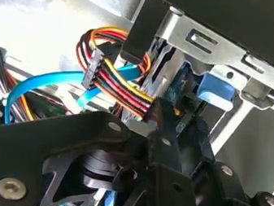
The width of the blue carrier seen at (217, 88) is 16 mm.
